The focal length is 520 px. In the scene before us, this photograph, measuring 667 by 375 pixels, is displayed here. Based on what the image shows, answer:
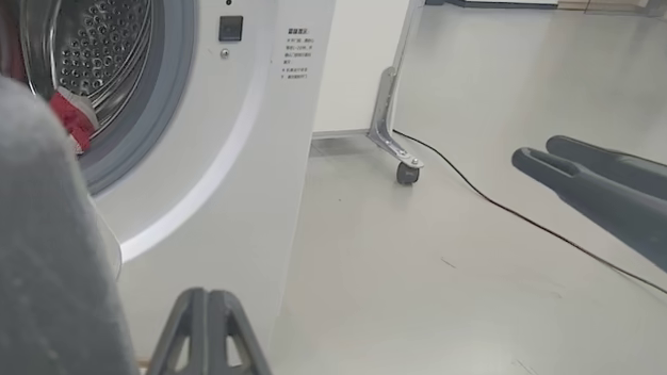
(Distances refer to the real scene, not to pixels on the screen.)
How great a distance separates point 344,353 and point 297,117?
1.617ft

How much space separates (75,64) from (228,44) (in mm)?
336

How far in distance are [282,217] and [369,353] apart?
0.426 metres

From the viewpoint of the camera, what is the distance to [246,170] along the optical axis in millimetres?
495

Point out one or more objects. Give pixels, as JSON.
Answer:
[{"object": "wheeled stand leg", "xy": [396, 148]}, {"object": "black cable", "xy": [568, 241]}]

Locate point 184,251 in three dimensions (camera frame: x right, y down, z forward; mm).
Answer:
(-144, 62, 495)

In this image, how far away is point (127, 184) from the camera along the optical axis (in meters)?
0.455

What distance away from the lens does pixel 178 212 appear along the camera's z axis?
0.486m

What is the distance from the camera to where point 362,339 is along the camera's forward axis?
900mm

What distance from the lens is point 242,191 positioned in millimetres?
501

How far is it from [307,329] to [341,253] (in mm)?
271

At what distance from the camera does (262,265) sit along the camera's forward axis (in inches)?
22.08

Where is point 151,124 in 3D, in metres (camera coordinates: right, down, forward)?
(-0.160, -0.059, 0.452)

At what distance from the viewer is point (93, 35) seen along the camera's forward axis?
664 millimetres

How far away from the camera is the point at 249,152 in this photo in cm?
48.9
